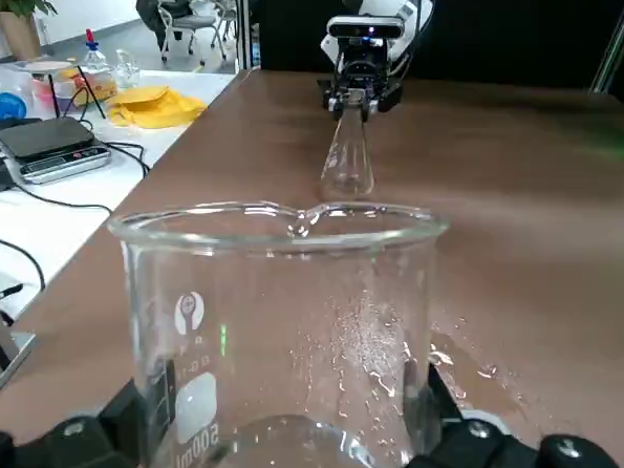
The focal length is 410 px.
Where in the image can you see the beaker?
[282, 335]

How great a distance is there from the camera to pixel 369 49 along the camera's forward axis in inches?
23.17

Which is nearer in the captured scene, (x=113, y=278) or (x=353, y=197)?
(x=113, y=278)

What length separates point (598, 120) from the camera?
1070 millimetres

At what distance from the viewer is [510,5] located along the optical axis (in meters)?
1.217

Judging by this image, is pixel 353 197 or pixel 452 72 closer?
pixel 353 197

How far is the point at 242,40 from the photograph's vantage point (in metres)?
1.329

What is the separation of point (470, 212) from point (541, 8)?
969mm

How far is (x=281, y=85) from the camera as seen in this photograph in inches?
48.57

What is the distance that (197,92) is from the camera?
1.143 meters

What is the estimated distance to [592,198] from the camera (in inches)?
27.50

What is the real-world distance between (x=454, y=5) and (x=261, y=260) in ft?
4.482

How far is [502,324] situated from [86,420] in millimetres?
443

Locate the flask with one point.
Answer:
(346, 155)

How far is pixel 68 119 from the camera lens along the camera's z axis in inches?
32.61

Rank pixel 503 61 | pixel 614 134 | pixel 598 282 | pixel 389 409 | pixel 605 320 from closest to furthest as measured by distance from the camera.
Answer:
pixel 389 409 < pixel 605 320 < pixel 598 282 < pixel 614 134 < pixel 503 61

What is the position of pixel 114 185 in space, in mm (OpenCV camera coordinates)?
(-332, -82, 684)

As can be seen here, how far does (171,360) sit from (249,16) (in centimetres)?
136.7

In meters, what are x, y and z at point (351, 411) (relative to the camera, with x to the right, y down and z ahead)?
(0.017, 0.074, 0.168)
